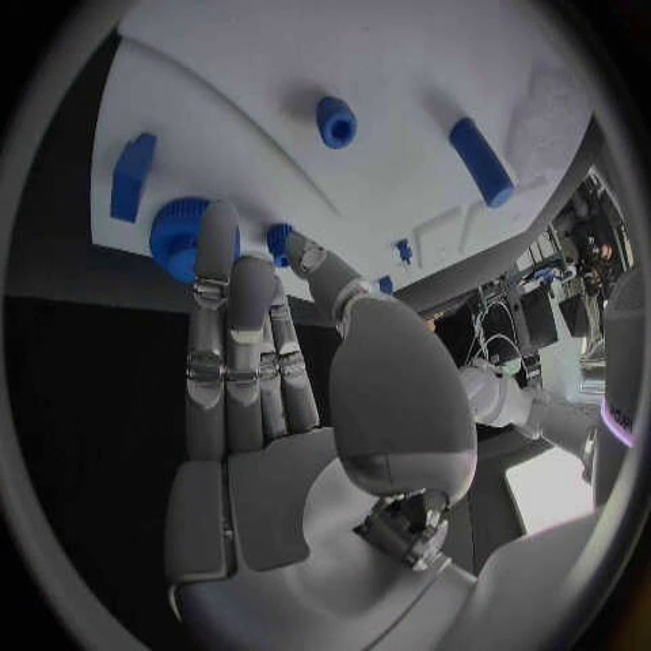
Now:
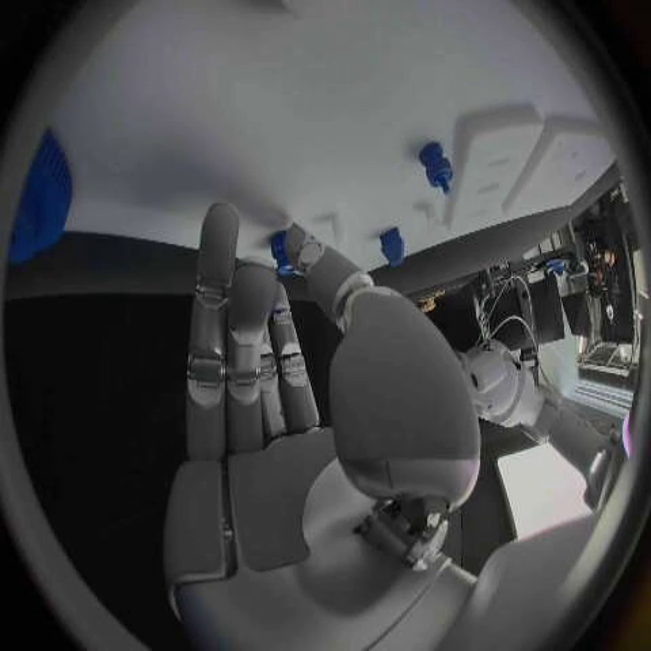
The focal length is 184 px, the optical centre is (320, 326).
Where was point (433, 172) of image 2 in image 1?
[402, 254]
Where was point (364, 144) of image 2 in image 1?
[370, 246]
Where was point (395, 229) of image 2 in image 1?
[387, 277]
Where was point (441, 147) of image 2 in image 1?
[408, 239]
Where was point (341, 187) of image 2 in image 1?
[357, 262]
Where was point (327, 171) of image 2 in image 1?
[352, 257]
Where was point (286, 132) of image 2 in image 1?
[338, 246]
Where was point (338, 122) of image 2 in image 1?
[359, 241]
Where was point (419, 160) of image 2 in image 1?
[397, 246]
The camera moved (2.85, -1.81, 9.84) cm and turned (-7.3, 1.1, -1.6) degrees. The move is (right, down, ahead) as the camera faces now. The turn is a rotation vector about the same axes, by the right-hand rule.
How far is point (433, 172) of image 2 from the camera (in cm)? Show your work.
Match in image 1: (402, 254)
Lens distortion: too large to triangulate
Estimated depth: about 6.8 cm
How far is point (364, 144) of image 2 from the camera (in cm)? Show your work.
Match in image 1: (370, 246)
Lens distortion: too large to triangulate
Estimated depth: about 6.7 cm
